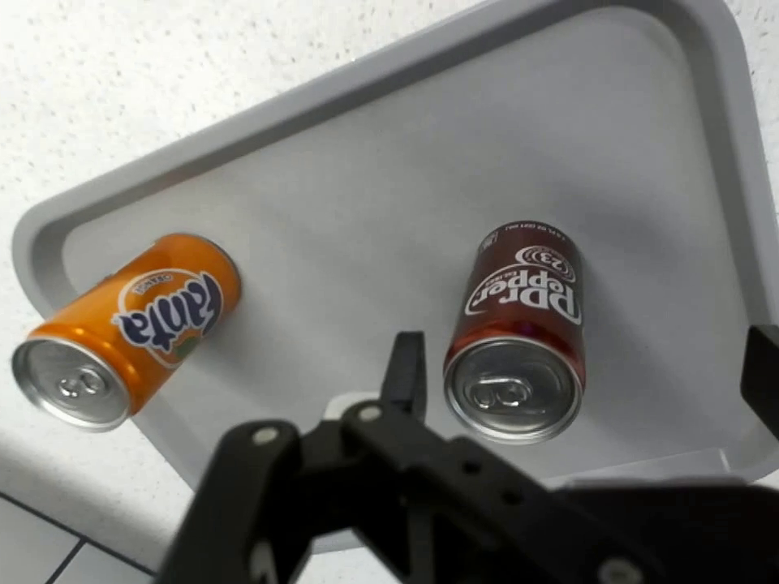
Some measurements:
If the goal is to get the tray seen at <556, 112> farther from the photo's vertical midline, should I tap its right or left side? left
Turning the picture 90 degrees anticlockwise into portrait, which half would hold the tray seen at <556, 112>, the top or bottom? top
